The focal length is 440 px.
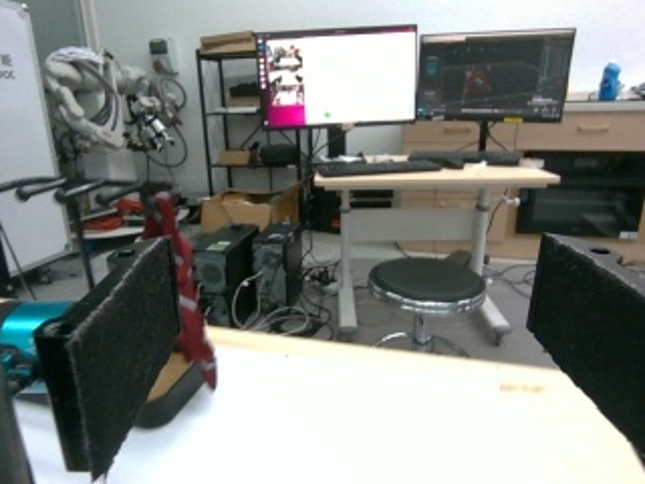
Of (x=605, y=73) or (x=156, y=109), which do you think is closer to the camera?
(x=605, y=73)

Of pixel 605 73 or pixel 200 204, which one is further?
pixel 200 204

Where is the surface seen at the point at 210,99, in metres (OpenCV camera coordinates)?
(-0.820, -1.041, 3.176)

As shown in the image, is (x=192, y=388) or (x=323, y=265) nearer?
(x=192, y=388)

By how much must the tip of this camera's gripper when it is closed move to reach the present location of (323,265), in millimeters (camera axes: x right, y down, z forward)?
(-1, 125, 2383)

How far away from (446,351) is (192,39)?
264.3cm

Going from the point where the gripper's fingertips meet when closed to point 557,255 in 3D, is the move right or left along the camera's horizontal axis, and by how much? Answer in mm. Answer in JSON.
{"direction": "right", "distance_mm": 44}

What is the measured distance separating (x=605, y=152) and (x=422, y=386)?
7.948 feet

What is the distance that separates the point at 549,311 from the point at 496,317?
5.947ft

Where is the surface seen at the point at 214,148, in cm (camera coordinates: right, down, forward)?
(-83.8, -72.7, 337.4)

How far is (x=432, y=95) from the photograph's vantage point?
1775 millimetres

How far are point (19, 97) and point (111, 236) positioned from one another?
39.38 inches

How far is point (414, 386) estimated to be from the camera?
1.354 feet

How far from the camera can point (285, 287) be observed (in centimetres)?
189.0

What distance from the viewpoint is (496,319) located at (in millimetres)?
1740

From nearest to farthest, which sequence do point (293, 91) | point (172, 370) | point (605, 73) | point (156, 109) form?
point (172, 370)
point (293, 91)
point (605, 73)
point (156, 109)

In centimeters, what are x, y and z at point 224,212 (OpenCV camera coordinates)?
(-62.7, -18.7, 278.8)

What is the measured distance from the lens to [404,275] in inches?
48.48

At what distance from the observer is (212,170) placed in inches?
133.68

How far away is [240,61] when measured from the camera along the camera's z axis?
10.067 feet

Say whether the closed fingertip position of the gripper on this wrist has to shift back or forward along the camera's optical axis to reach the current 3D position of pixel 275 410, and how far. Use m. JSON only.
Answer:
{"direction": "forward", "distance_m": 0.269}

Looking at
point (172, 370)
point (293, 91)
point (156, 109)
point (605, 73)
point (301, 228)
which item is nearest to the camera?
point (172, 370)

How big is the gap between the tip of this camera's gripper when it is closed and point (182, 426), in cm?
31.5

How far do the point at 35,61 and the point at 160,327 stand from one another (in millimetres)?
2556

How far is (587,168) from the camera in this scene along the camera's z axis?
2.360m

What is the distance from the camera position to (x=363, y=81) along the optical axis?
1697 millimetres

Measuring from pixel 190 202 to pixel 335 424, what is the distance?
10.402 feet
